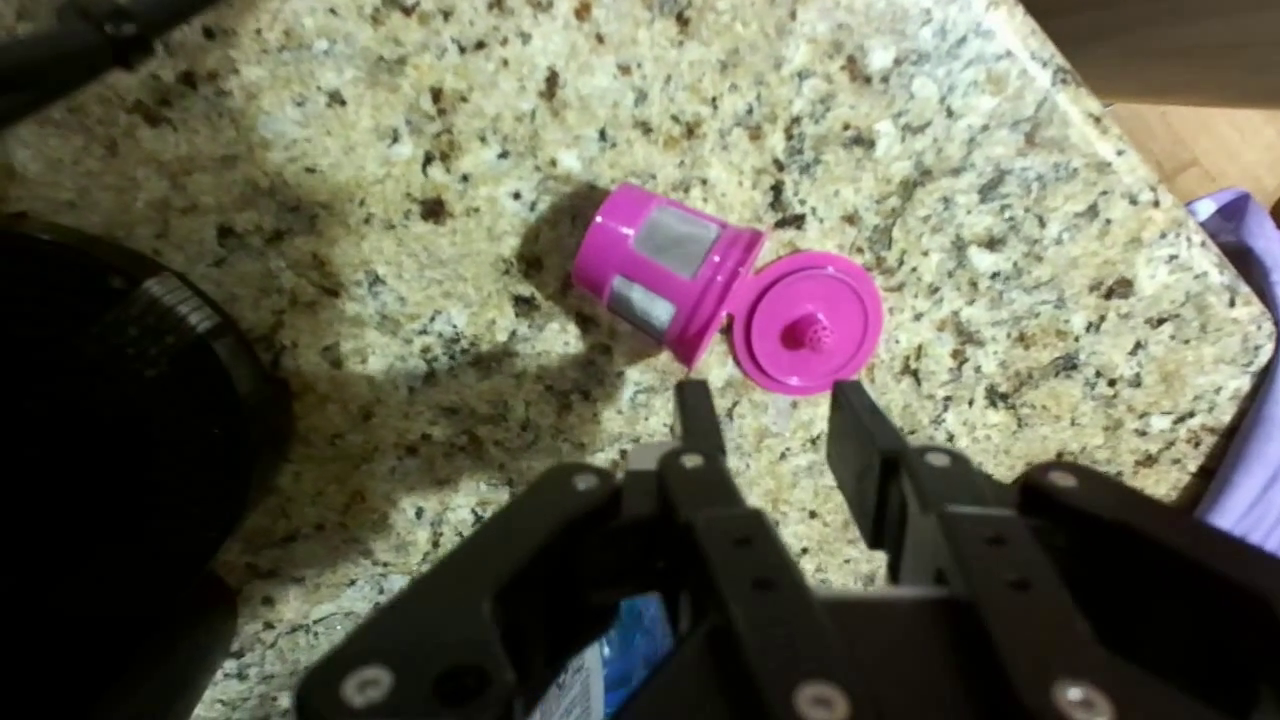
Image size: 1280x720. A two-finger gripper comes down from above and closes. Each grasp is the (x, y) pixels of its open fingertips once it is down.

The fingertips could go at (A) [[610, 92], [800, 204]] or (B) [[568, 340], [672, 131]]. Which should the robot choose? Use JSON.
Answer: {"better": "B", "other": "slips"}

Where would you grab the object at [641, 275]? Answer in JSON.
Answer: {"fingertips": [[556, 201], [743, 299]]}

